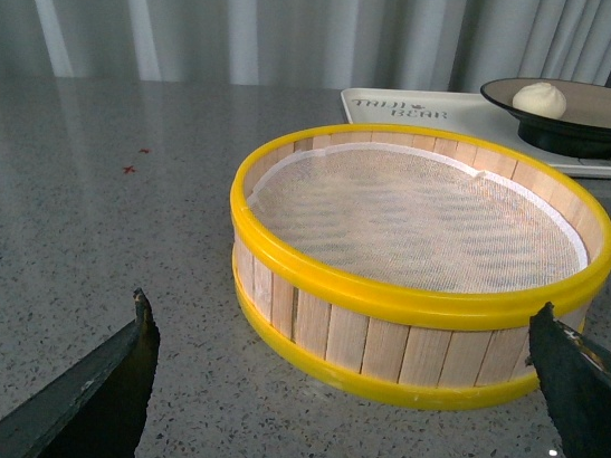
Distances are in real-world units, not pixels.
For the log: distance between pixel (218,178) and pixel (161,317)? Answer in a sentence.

The distance from pixel (218,178) to pixel (161,317) is 189 millimeters.

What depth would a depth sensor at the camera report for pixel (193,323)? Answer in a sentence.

The distance from the camera to pixel (193,323) is 250 millimeters.

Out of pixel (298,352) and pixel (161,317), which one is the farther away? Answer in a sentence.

Ranking pixel (298,352) and pixel (161,317) by depth, the farther comes out as pixel (161,317).

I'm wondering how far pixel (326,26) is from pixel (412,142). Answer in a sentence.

Between pixel (412,142) and pixel (326,26), the distance is 414 millimeters.

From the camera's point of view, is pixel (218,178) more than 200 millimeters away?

yes

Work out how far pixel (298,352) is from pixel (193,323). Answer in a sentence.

Pixel (298,352) and pixel (193,323) sit about 68 millimeters from each other.

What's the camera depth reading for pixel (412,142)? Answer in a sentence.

From where the picture was taken, pixel (412,142) is about 361 millimeters away.

